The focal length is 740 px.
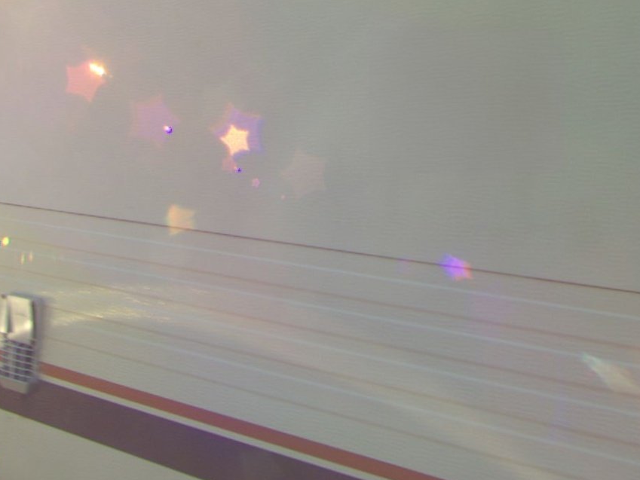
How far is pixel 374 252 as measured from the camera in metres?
1.51

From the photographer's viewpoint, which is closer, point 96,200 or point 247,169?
point 247,169

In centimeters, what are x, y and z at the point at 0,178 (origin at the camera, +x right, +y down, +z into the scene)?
(-87, -16, 201)

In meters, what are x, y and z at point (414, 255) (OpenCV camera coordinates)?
(0.19, 0.03, 1.46)

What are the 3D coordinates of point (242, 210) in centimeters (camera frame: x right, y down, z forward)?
(-16, -6, 156)

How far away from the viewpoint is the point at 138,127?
1793mm

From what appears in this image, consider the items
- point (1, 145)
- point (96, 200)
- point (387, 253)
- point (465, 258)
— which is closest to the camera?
point (465, 258)

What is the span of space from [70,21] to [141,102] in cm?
32

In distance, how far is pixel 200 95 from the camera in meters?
1.57

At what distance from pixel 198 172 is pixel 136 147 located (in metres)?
0.27

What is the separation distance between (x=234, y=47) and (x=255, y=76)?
0.49ft

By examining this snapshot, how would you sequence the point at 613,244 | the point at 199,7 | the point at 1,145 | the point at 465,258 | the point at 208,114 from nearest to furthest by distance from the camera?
the point at 613,244
the point at 465,258
the point at 199,7
the point at 208,114
the point at 1,145

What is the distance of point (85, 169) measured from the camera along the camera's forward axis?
187cm

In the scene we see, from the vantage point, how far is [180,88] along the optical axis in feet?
5.33

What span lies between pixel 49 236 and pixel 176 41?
0.60m

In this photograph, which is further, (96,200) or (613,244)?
(96,200)

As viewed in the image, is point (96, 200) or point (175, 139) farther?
point (96, 200)

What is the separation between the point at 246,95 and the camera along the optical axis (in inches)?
65.6

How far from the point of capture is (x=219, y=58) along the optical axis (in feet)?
5.13

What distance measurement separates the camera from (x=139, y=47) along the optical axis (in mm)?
1806

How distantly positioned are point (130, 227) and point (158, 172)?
0.17m

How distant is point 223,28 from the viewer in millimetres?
1558

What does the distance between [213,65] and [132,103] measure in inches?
14.1
